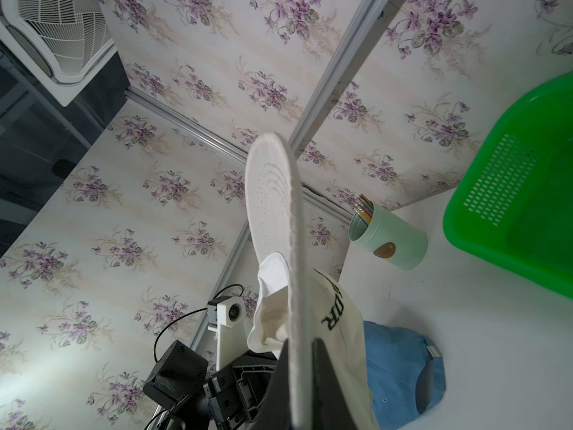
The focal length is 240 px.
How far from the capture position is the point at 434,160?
0.562 metres

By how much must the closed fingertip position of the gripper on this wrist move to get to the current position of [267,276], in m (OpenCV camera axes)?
(-0.018, -0.011, 0.070)

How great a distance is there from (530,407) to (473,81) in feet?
1.471

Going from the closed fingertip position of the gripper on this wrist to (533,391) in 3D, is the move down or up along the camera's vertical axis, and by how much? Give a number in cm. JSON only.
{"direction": "down", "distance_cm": 15.7}

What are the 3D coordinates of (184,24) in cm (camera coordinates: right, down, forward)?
(-23.3, -40.8, 56.5)

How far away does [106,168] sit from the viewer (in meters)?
0.800

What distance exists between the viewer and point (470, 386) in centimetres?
35.2

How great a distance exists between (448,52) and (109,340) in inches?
40.18

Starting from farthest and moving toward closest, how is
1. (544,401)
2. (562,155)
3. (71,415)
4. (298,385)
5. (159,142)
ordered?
(159,142)
(71,415)
(562,155)
(544,401)
(298,385)

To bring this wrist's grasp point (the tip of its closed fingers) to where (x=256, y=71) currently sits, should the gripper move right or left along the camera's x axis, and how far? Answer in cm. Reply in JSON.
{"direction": "left", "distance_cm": 7.6}

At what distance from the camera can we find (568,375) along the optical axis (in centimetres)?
26.4

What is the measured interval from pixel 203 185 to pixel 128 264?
0.326m

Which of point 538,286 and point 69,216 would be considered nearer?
point 538,286

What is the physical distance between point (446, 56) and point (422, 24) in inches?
2.54

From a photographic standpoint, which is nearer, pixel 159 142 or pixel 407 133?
pixel 407 133

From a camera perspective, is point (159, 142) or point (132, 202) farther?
point (159, 142)

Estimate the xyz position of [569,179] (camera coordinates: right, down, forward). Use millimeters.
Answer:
(428, -50, 339)

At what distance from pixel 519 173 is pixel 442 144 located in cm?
16.0

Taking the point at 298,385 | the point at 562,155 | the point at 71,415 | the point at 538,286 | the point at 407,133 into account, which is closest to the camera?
the point at 298,385

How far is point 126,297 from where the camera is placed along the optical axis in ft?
2.460

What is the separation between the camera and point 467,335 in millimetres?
387

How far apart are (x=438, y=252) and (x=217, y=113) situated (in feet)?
2.394

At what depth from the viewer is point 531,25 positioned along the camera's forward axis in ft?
1.007

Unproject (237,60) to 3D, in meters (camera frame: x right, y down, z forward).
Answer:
(-0.117, -0.346, 0.585)

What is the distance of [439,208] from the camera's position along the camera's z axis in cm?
57.0

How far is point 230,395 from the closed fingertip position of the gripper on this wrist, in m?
0.274

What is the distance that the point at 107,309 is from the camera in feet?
2.393
